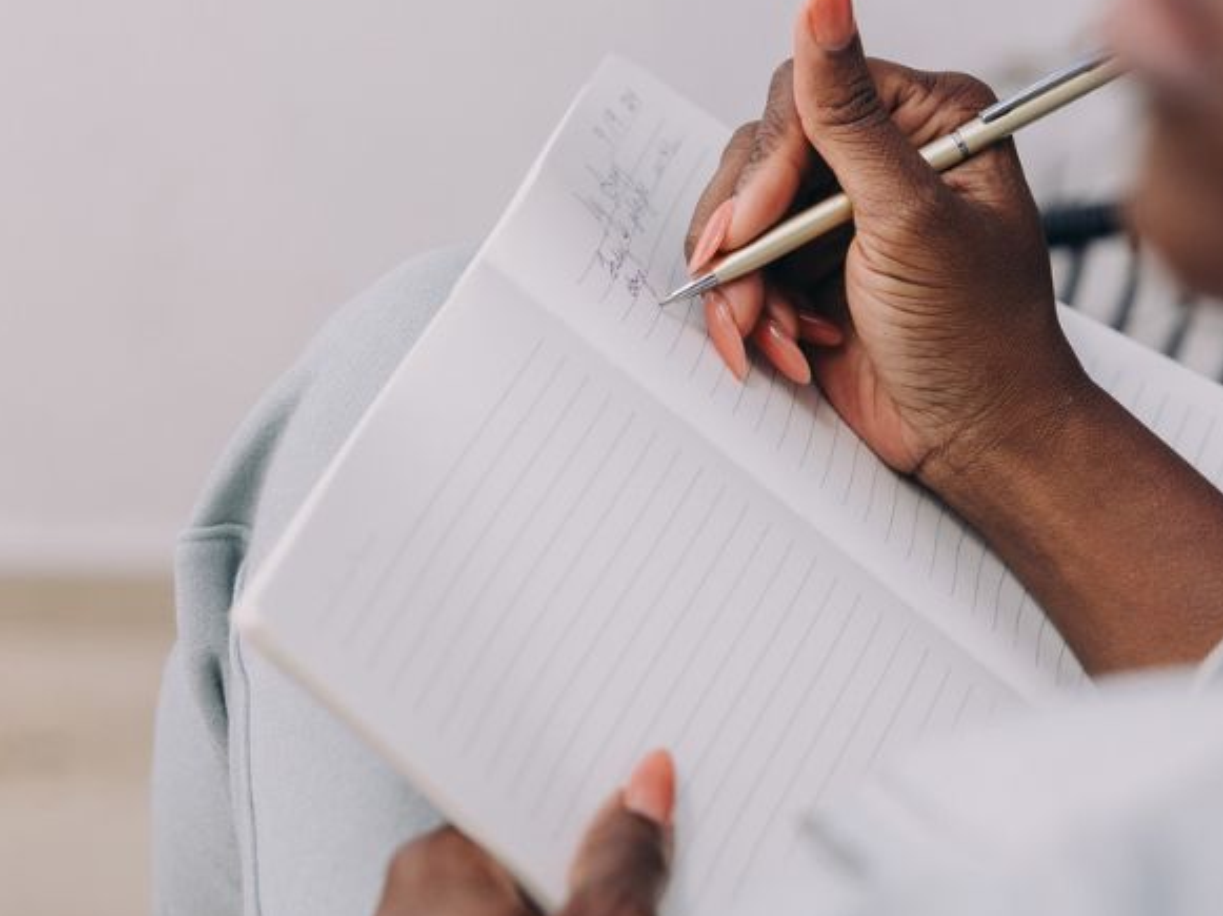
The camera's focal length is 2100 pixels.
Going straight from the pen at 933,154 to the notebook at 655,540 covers 5.8 inches.
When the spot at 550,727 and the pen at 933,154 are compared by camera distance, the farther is the pen at 933,154.
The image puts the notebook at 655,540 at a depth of 20.1 inches.
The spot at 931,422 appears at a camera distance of 22.8 inches.
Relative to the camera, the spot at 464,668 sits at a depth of 18.6 inches.
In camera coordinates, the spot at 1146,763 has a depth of 14.8 inches.
